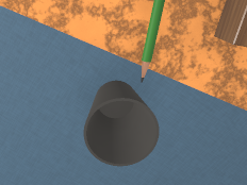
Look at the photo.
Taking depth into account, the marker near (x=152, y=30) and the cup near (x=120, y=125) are 12.9 centimetres apart.
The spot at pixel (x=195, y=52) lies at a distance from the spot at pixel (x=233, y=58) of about 5.0 centimetres.
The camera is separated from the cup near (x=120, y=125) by 44.5 centimetres.
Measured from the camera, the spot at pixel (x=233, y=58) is 45.7 centimetres away.
